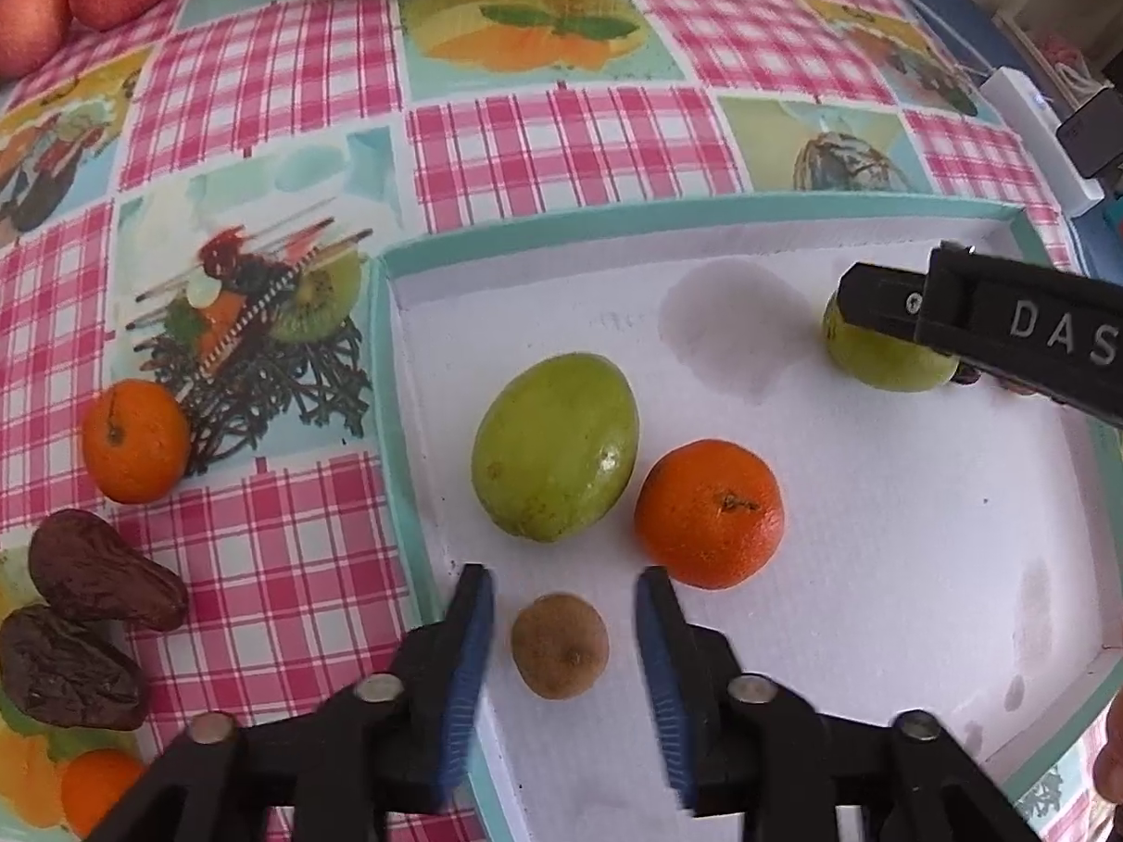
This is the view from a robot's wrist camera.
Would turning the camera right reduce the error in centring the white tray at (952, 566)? yes
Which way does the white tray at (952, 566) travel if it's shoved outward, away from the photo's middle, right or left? right
